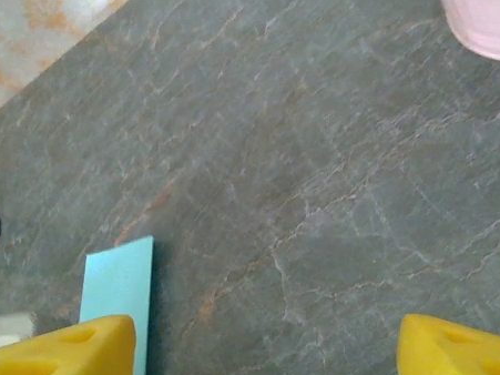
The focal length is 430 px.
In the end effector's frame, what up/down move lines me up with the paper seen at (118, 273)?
141 millimeters down

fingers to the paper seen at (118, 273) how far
roughly 265 millimeters

